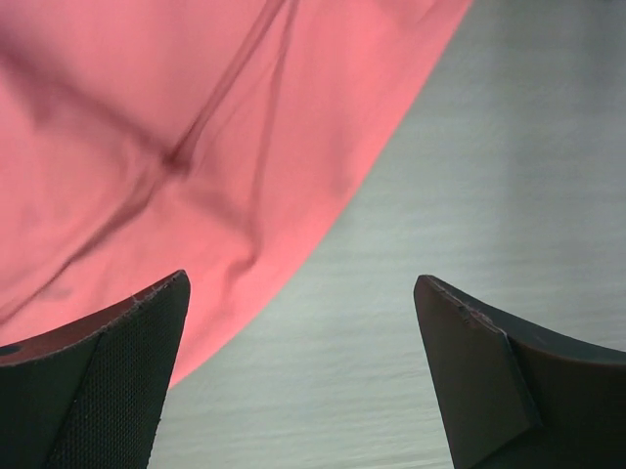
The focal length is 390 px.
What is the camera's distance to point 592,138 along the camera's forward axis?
0.991ft

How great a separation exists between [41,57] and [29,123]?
41 millimetres

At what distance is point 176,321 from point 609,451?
0.122 metres

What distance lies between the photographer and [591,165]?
1.010 ft

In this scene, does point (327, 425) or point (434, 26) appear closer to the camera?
point (434, 26)

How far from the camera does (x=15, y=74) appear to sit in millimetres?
233

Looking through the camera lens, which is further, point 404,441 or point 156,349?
point 404,441

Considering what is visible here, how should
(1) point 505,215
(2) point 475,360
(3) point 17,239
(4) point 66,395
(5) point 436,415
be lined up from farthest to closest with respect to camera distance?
(5) point 436,415, (1) point 505,215, (3) point 17,239, (2) point 475,360, (4) point 66,395

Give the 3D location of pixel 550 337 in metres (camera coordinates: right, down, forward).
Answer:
(0.053, 0.023, 0.085)

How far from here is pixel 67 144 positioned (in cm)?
24.6

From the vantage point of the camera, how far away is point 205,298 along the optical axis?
0.935 feet

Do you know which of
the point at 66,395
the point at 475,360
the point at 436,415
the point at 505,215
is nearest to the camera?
the point at 66,395

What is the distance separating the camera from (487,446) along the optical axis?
0.093m

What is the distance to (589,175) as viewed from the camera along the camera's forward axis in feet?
1.016

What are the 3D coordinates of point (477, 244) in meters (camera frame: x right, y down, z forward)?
(0.132, 0.007, 0.309)

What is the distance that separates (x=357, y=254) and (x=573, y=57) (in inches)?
8.62

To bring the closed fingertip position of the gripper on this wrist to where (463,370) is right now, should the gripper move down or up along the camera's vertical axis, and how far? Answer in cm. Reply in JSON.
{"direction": "down", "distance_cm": 1.9}

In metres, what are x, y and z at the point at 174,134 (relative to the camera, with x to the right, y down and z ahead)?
(-0.093, -0.068, 0.255)

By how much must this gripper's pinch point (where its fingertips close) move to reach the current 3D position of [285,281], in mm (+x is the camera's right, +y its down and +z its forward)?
(-18, 16, 142)

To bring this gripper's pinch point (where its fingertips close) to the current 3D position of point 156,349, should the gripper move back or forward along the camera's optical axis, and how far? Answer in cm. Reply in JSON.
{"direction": "back", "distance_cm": 3.2}

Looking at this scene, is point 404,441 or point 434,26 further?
point 404,441

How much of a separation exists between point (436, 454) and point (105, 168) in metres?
0.369

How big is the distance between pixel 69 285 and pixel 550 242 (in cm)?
37.4

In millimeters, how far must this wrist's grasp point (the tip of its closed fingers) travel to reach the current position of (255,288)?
147

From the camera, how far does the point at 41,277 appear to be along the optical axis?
26.3 cm

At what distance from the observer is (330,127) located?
10.60 inches

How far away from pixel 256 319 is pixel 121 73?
192mm
